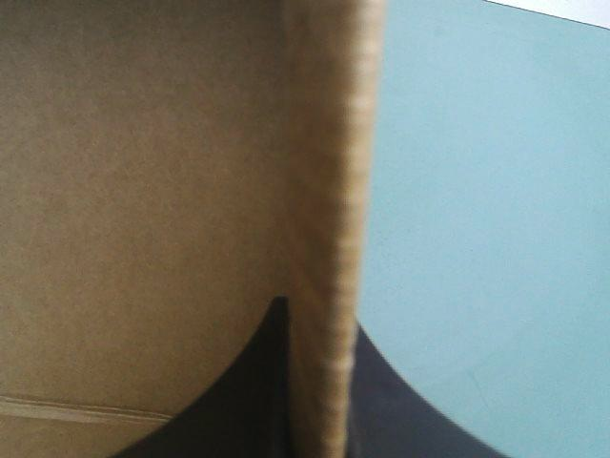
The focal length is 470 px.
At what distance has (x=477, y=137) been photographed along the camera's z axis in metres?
0.53

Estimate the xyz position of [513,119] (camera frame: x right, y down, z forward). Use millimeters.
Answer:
(243, -101, 550)

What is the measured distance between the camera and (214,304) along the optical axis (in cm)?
16.4

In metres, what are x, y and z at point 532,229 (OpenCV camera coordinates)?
(0.237, 0.023, 0.493)

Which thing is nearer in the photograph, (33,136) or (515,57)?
(33,136)

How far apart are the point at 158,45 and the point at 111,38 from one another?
0.01m

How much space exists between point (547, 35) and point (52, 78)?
63.0 cm

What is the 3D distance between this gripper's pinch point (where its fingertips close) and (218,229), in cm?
5.3

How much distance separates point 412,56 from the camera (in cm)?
57.3

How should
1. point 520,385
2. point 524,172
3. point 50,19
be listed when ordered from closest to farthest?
point 50,19
point 520,385
point 524,172

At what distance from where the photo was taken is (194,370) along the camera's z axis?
0.17 metres

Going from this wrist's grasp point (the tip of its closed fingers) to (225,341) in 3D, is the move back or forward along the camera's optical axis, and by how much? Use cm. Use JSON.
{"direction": "forward", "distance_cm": 4.4}

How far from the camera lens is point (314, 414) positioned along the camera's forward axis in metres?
0.09

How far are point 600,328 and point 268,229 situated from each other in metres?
0.43

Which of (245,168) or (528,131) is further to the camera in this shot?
(528,131)

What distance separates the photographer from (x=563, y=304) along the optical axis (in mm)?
462

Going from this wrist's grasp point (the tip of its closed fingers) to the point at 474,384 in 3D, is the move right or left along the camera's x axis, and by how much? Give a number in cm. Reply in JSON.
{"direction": "right", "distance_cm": 15.1}

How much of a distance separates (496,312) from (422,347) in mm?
83

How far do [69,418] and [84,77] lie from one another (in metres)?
0.12

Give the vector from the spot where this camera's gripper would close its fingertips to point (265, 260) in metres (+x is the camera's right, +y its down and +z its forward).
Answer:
(-0.014, -0.014, 0.037)

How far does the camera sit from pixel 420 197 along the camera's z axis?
49.7 centimetres

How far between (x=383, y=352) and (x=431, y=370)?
45mm

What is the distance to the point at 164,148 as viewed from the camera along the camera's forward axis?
0.502ft

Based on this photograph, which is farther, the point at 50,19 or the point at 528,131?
the point at 528,131

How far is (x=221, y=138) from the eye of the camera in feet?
0.50

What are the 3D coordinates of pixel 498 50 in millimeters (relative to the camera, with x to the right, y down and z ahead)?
(243, -195, 592)

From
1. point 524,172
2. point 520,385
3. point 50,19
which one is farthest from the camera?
point 524,172
